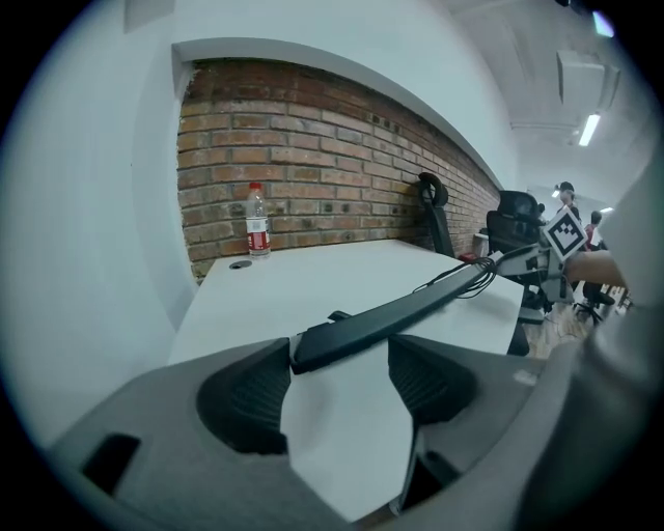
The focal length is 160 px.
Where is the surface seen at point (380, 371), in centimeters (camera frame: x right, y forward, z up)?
(4.9, 15.1, -12.1)

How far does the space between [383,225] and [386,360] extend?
0.659 metres

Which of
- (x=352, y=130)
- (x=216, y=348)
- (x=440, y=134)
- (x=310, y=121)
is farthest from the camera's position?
(x=440, y=134)

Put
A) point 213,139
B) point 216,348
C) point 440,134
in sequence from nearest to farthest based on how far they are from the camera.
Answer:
point 216,348, point 213,139, point 440,134

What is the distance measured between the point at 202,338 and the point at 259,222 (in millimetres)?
323

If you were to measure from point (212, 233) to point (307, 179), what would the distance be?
14.29 inches

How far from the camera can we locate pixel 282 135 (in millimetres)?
413

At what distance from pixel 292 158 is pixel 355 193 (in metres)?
0.277

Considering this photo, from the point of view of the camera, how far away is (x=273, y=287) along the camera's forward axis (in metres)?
0.310

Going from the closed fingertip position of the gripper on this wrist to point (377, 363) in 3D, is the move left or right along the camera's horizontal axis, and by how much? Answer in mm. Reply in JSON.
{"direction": "right", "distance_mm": 39}

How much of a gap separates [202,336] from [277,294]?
14.9cm

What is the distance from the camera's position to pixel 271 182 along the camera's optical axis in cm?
45.3

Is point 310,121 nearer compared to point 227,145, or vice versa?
point 227,145

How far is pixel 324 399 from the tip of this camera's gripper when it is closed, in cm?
8.0

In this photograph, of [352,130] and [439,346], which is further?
[352,130]

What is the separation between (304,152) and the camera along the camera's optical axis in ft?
1.528

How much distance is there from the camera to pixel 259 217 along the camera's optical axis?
1.318ft

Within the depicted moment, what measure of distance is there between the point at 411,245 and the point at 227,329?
2.372 ft

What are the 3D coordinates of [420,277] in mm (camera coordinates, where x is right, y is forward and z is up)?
(218, 378, -36)

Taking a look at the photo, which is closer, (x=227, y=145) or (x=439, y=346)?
(x=439, y=346)

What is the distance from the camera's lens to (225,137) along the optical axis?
0.338 m

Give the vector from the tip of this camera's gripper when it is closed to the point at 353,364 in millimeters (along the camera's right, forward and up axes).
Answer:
(11, 51, -62)

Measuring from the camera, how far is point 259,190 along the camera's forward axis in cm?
39.2

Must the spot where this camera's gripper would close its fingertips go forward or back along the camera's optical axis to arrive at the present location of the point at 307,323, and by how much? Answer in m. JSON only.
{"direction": "forward", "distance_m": 0.114}

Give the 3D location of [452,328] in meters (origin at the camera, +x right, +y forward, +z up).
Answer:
(0.184, 0.206, -0.103)

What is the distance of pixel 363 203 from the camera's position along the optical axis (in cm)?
63.8

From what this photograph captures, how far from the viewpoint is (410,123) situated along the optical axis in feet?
1.980
